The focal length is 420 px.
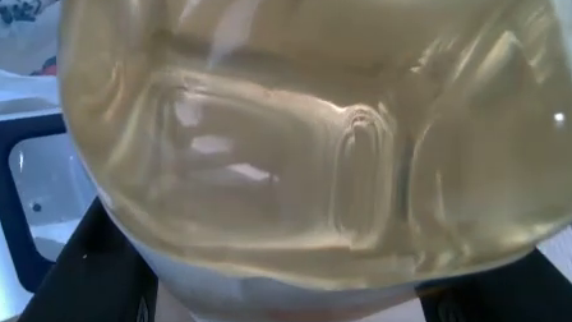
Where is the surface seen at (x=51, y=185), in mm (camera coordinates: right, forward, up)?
(-123, 207, -13)

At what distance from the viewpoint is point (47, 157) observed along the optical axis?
0.21m

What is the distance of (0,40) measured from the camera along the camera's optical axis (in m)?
0.25

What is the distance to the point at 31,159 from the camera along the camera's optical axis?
20.2cm

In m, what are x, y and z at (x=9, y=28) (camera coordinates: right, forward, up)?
(-0.188, 0.260, 0.090)

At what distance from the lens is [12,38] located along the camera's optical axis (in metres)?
0.26

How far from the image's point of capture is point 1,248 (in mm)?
179

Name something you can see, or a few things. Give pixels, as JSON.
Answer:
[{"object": "bottle", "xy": [342, 107]}]

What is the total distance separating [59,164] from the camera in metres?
0.21

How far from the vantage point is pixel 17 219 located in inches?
7.40

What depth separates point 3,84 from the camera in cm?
19.3
